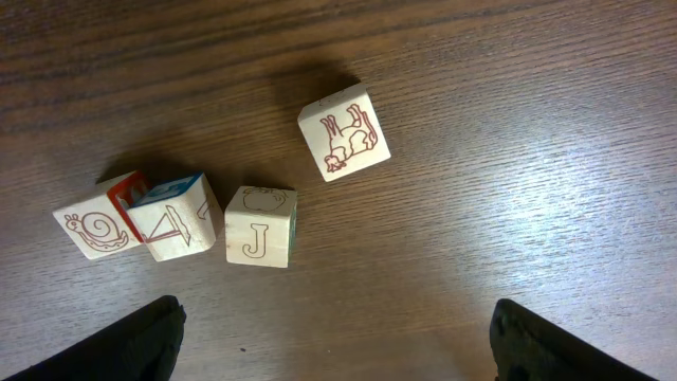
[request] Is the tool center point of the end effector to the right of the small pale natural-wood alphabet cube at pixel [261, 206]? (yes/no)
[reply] Yes.
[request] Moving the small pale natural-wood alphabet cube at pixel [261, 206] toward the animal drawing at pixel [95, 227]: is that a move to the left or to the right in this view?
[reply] Left.
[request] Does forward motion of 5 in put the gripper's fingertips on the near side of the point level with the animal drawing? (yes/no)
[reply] No.
